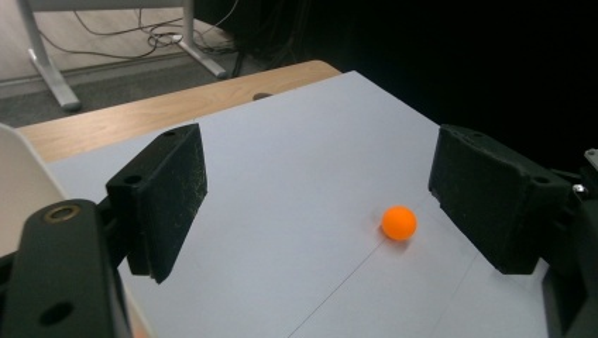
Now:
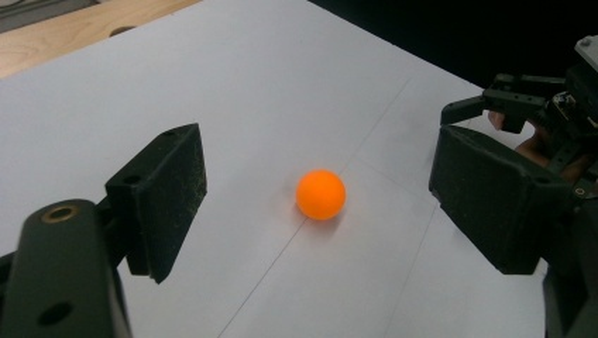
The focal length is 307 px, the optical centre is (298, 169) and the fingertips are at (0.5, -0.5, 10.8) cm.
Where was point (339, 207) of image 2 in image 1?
[411, 232]
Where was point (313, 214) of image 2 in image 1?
[392, 235]
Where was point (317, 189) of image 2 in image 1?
[397, 218]
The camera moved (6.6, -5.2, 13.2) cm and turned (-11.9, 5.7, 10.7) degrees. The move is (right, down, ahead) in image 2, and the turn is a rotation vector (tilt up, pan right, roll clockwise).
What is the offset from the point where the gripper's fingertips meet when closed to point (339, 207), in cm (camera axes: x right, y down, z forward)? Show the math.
In image 1: (411, 232)
Lens distortion: small
Without the rotation = (411, 232) rotated by (11.9, -5.7, -10.7) degrees = (380, 149)
Shift in y = 149 - 207 = -58 px
Pixels from centre = 149 - 169 = -20 px
Depth = (focal length · move down - pixels from centre · move ahead) / shift = (307 · (-5.2) - (-20) · 13.2) / (-58) = (-1596.4 - (-264)) / (-58) = -1332.4 / (-58) = 23.0 cm
Right of the camera = (x - centre x) · depth / focal length = (339 - 298) · 23.0 / 307 = 3.1 cm
Down from the camera = (y - centre y) · depth / focal length = (207 - 169) · 23.0 / 307 = 2.8 cm
Offset = (right, down, depth) - fingertips = (3.1, 2.8, 23.0) - (0.5, -0.5, 10.8) = (2.6, 3.3, 12.2) cm
Between the fingers? no
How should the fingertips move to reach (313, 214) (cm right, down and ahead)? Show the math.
In image 1: (392, 235)
Lens distortion: small
Without the rotation = (392, 235) rotated by (11.9, -5.7, -10.7) degrees = (363, 155)
Shift in y = 155 - 214 = -59 px
Pixels from centre = 155 - 169 = -14 px
Depth = (focal length · move down - pixels from centre · move ahead) / shift = (307 · (-5.2) - (-14) · 13.2) / (-59) = (-1596.4 - (-184.8)) / (-59) = -1411.6 / (-59) = 23.9 cm
Right of the camera = (x - centre x) · depth / focal length = (313 - 298) · 23.9 / 307 = 1.2 cm
Down from the camera = (y - centre y) · depth / focal length = (214 - 169) · 23.9 / 307 = 3.5 cm
Offset = (right, down, depth) - fingertips = (1.2, 3.5, 23.9) - (0.5, -0.5, 10.8) = (0.7, 4.0, 13.1) cm
Between the fingers? no
